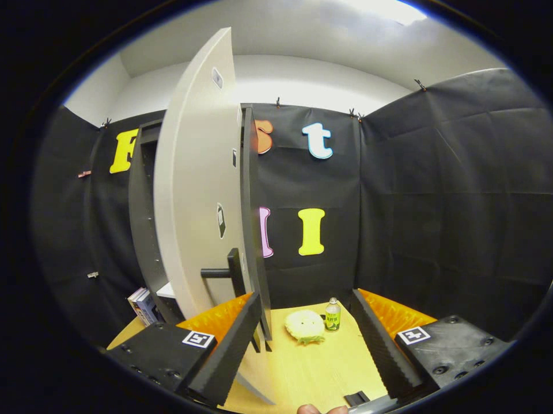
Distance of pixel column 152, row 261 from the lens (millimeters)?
511
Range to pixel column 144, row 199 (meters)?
0.520
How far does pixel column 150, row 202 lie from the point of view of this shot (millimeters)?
551
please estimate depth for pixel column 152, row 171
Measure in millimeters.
565
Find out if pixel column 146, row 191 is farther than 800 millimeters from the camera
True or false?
false
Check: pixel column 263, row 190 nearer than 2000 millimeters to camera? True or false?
true
